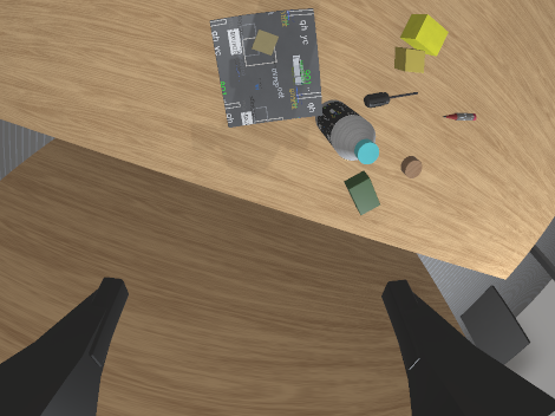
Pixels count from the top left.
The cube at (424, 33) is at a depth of 355 millimeters.
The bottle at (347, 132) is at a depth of 362 millimeters.
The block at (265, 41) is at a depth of 336 millimeters.
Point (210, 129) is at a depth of 465 millimeters.
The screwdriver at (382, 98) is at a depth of 442 millimeters.
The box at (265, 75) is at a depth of 376 millimeters.
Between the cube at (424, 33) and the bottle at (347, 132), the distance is 227 millimeters.
